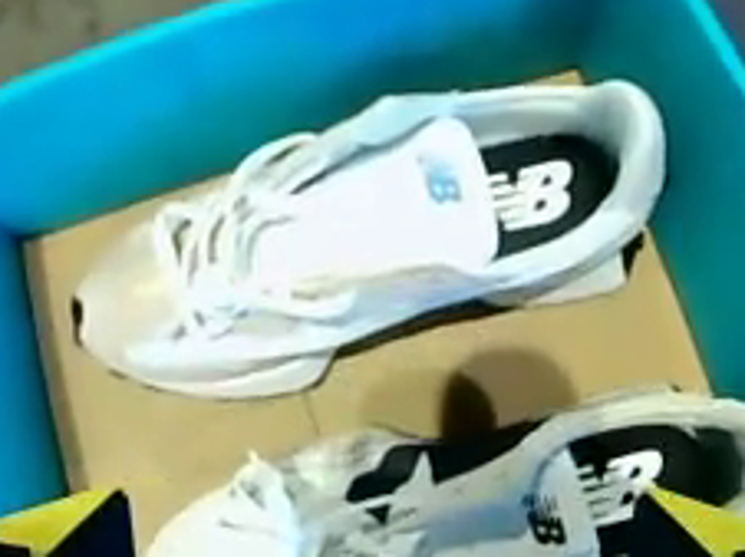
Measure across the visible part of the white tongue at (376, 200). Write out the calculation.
Actual size ~ 8.1 cm
Edge pixels: (294, 206), (488, 192)
Size in pixels = sqrt((488 - 294)**2 + (206 - 192)**2) = 195 px
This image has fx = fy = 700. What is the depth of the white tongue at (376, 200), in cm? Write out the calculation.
Depth = focal length * actual size / size in pixels = 700 * 8.1 / 195 = 29.1 cm
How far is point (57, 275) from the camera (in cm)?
37.3
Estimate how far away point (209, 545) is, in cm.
27.6
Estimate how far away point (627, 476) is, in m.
0.289
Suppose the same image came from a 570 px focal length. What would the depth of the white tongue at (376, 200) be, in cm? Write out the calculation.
Depth = focal length * actual size / size in pixels = 570 * 8.1 / 195 = 23.7 cm
